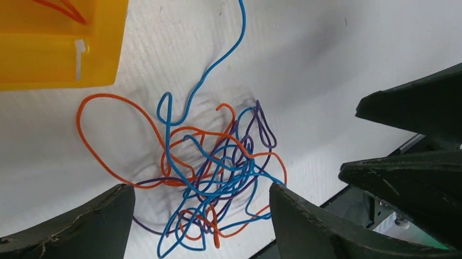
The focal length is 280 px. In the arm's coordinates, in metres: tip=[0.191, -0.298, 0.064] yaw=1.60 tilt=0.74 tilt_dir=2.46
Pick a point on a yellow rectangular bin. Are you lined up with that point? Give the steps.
Yellow rectangular bin: at (8, 45)
Where the gripper would land if it went straight down: (171, 167)
Error right in the picture ~ -0.072 m
Error up in the picture ~ 0.072 m
Picture right, in the arm's axes = (cos(yaw), sin(yaw)) = (cos(1.60), sin(1.60)) = (-0.029, 1.000)
Picture up, in the arm's axes = (-sin(yaw), cos(yaw)) = (-1.000, -0.029)
Move = error right * picture right + error up * picture up = -0.072 * (-0.029, 1.000) + 0.072 * (-1.000, -0.029) = (-0.070, -0.074) m
Target = tip + move = (0.191, -0.298) + (-0.070, -0.074) = (0.121, -0.372) m
Distance to move = sqrt((-0.070)**2 + (-0.074)**2) = 0.102 m
Lined up (within 0.02 m)? 0.102 >= 0.02, so no
